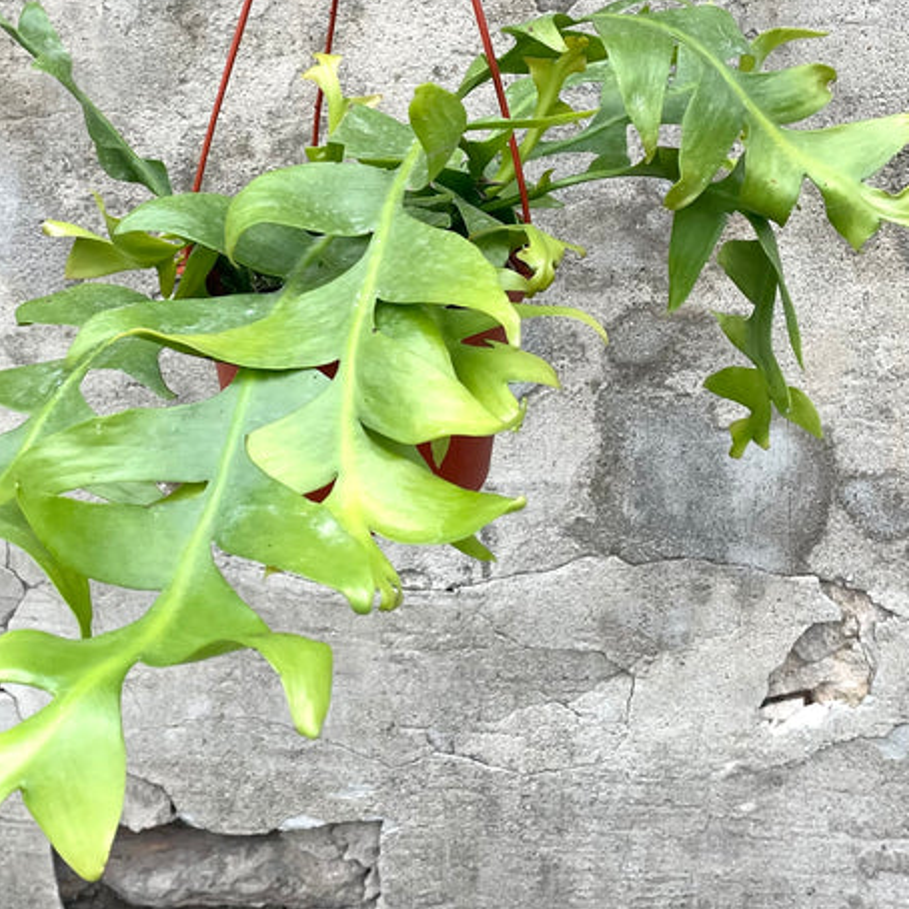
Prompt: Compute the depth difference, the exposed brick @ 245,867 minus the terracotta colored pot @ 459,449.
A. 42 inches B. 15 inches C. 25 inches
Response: B.

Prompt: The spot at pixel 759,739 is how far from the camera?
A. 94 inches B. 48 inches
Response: B.

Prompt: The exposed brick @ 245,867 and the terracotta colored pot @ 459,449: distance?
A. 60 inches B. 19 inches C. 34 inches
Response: B.

